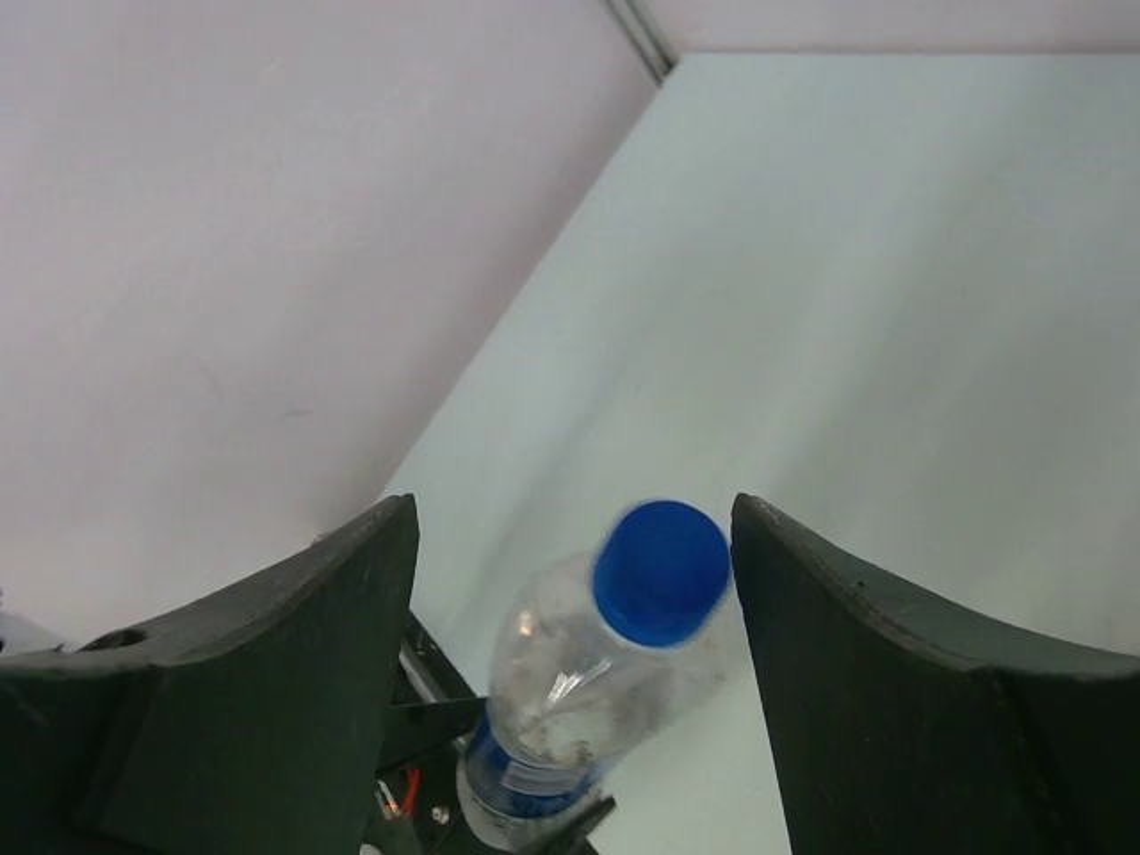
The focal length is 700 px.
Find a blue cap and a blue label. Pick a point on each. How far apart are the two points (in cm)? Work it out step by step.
Blue cap: pixel (663, 569), depth ≈ 15.3 cm
Blue label: pixel (521, 788), depth ≈ 25.0 cm
Difference in the image plane ≈ 10.6 cm
Depth difference = 25.0 − 15.3 = 9.7 cm
Distance = √(difference in the image plane² + depth difference²) = √(10.6² + 9.7²) = 14.4 cm
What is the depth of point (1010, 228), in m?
0.508
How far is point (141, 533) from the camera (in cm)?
73.4
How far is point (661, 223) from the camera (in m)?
0.738
